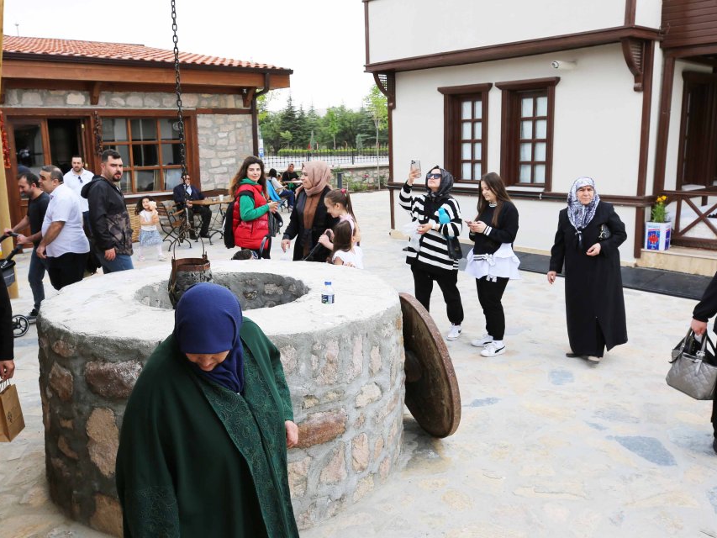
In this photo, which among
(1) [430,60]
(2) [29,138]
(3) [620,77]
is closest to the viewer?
(3) [620,77]

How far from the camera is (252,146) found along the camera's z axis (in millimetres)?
13910

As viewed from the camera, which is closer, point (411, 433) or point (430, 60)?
point (411, 433)

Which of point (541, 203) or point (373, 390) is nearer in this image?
point (373, 390)

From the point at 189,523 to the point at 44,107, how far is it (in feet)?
36.3

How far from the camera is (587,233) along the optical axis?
217 inches

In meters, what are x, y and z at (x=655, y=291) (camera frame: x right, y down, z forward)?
(3.53, 0.27, 8.05)

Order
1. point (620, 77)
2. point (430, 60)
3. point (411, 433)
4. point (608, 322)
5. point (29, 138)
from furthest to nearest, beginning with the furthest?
point (29, 138) → point (430, 60) → point (620, 77) → point (608, 322) → point (411, 433)

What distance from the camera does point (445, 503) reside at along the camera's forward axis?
3.53 meters

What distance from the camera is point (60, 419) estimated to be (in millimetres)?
3317

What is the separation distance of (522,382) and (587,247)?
1.25 meters

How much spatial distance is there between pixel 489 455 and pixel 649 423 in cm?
123

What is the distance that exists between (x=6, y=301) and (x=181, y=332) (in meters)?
1.79

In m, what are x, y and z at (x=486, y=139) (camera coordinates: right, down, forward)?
(2.05, -2.09, 10.83)

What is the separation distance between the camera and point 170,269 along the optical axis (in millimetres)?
4747

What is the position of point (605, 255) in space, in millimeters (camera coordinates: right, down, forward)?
(2000, -106, 5477)

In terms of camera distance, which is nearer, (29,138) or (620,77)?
(620,77)

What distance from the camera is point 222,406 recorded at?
1997 mm

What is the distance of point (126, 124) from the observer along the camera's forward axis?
12404 mm

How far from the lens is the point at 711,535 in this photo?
3.24 metres

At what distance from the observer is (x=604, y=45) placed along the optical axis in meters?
9.15

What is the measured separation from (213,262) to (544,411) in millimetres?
2589

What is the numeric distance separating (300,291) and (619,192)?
21.2 ft
